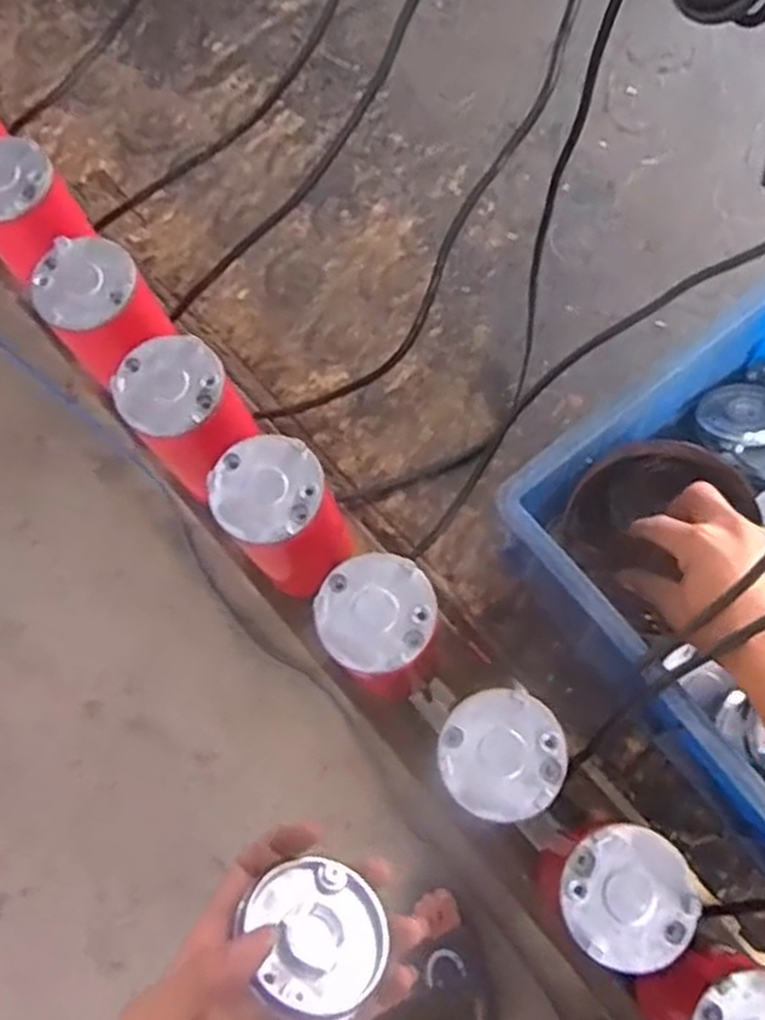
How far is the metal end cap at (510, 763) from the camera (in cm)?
50.8
